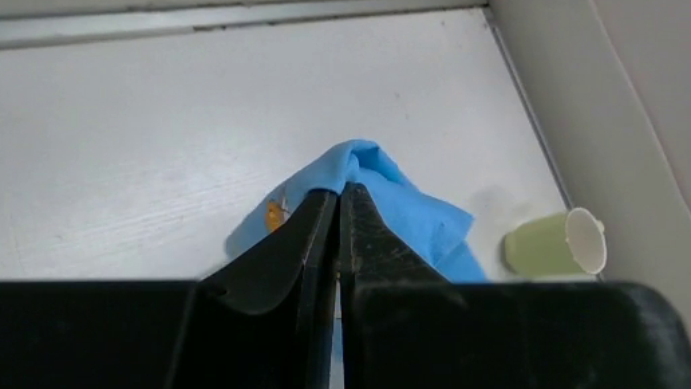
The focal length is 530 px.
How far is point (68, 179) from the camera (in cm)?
44.7
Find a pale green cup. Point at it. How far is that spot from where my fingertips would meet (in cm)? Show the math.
Where the fingertips would meet: pixel (338, 192), depth ≈ 14.9 cm
Pale green cup: pixel (564, 242), depth ≈ 64.5 cm
Ahead = object depth - fingertip depth = 64.5 - 14.9 = 49.6 cm
Right of the fingertips ≈ 26.0 cm
Down from the fingertips ≈ 11.6 cm
Straight-line distance = √(ahead² + right² + down²) = √(49.6² + 26.0² + 11.6²) = 57.2 cm
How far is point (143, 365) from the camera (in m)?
0.031
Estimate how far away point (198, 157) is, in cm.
52.0
